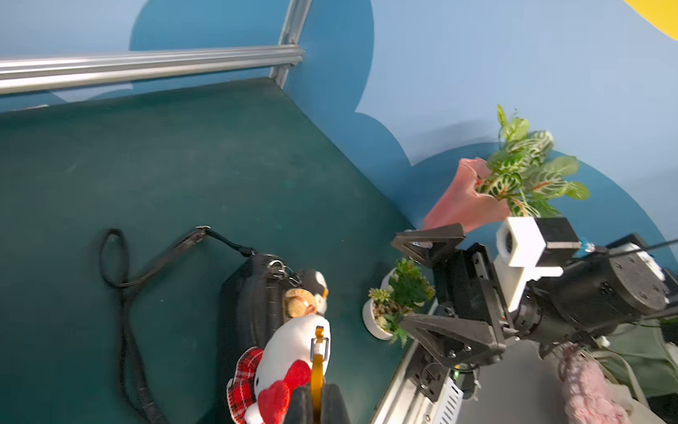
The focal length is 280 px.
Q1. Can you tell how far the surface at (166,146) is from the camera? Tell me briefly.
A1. The surface at (166,146) sits about 48.5 centimeters away.

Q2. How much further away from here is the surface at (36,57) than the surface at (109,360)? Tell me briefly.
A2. Around 8.7 centimeters deeper.

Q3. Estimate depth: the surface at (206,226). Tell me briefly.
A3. Roughly 44.0 centimeters from the viewpoint.

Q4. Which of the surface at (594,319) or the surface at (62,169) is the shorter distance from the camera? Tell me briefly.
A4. I'd say the surface at (594,319).

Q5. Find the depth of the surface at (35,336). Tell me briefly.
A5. Looks like 27.8 centimeters.

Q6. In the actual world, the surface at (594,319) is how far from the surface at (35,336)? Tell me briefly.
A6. Best guess: 57.6 centimeters.

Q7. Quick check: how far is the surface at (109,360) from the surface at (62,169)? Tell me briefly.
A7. Close to 27.1 centimeters.

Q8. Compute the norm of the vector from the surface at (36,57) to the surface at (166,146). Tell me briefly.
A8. Roughly 19.3 centimeters.

